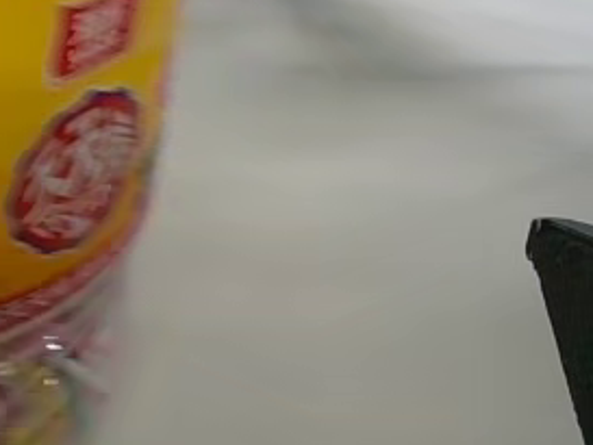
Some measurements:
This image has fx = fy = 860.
camera-to-pixel <27, 202> distance (millimeters)	154
pixel <92, 209> z-depth (millimeters)	171
pixel <90, 374> z distance from camera (millimeters)	219
estimated depth of pixel <300, 14> (millimeters)	495
lens-to-pixel <16, 407> distance (millimeters)	200
